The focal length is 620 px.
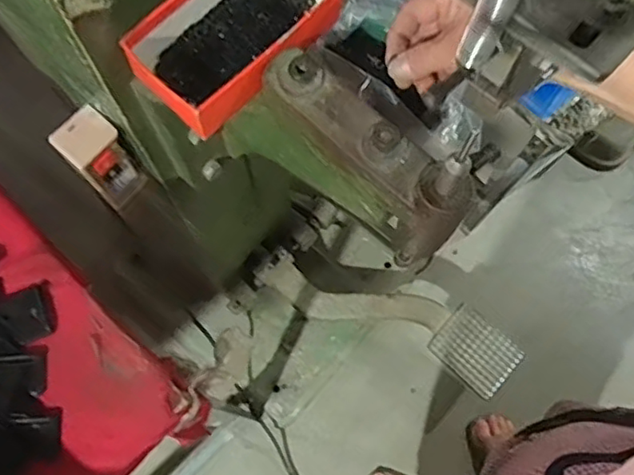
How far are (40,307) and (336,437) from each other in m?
0.89

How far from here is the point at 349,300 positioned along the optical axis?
118.0 cm

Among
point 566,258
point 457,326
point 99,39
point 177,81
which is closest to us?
point 99,39

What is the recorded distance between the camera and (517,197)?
1.46m

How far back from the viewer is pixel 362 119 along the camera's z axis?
1.454 ft

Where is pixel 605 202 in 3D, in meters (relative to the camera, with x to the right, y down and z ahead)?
(0.667, -0.081, 1.451)

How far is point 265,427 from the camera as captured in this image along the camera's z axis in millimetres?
1255

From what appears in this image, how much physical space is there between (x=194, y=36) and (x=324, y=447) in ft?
3.21

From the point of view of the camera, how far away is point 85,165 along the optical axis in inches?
21.78

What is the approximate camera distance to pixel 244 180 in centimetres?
91.8

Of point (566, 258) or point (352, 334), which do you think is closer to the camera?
point (352, 334)

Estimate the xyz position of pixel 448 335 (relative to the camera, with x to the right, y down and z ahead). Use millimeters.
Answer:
(254, 191, 1201)

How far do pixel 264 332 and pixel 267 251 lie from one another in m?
0.20

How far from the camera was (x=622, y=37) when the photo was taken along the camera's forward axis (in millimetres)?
184

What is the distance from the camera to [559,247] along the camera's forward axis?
1.42 metres

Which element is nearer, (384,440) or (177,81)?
(177,81)

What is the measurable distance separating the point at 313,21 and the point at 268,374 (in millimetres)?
903

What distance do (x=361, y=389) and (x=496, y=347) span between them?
0.28m

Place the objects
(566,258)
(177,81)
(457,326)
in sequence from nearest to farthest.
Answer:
1. (177,81)
2. (457,326)
3. (566,258)

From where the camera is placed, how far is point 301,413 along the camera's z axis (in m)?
1.27

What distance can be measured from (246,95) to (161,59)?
0.09 m

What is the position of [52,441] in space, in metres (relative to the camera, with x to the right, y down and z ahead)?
(-0.201, 0.155, 0.462)

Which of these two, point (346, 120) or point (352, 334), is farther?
point (352, 334)
